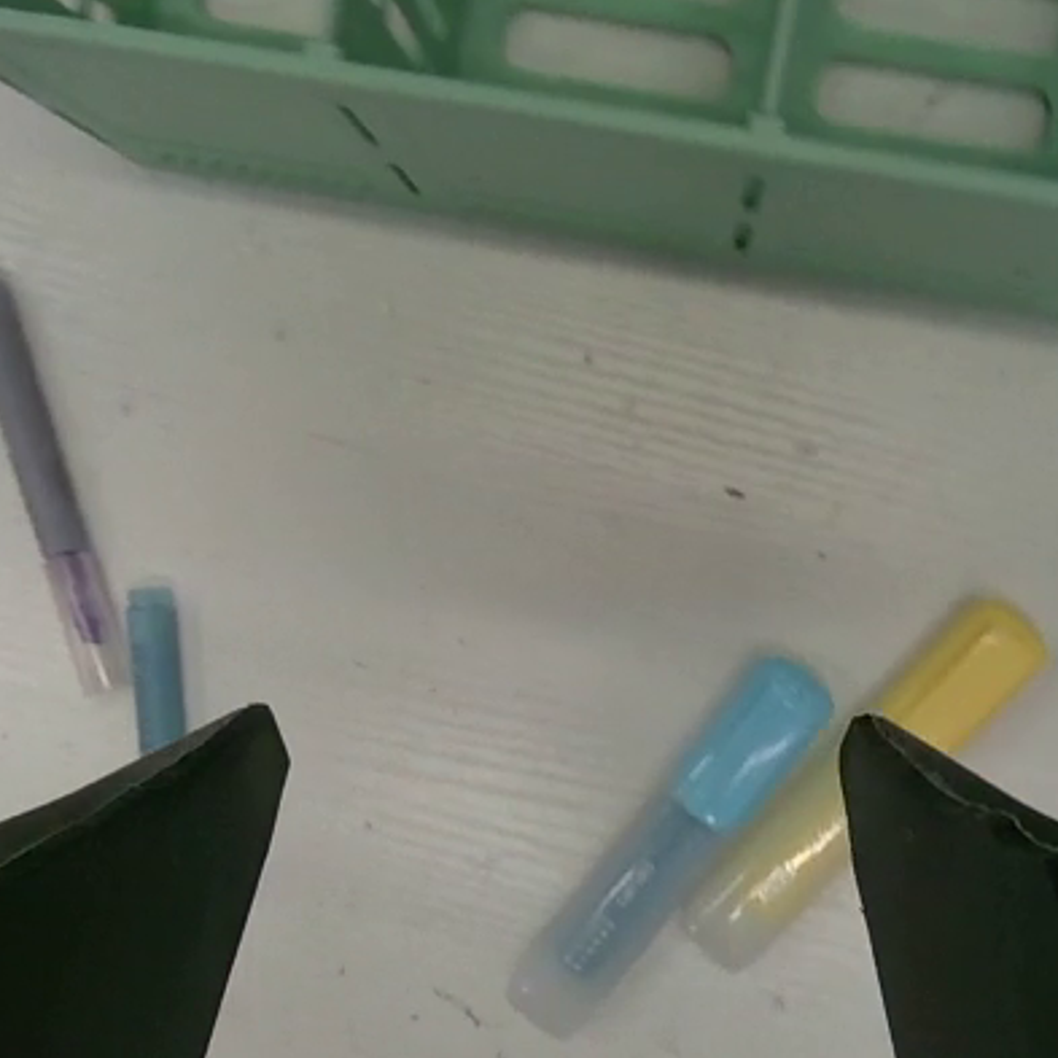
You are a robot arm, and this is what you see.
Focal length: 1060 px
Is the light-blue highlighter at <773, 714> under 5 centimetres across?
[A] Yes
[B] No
A
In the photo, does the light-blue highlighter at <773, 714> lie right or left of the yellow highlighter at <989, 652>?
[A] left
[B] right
A
